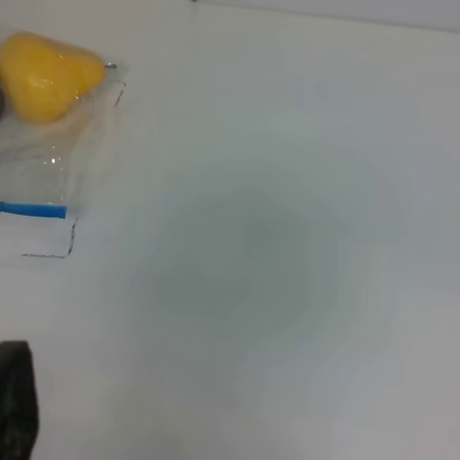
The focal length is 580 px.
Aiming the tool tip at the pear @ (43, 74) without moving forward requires 15 centimeters left and 1 centimeter up.
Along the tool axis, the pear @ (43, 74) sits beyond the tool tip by 41 centimeters.
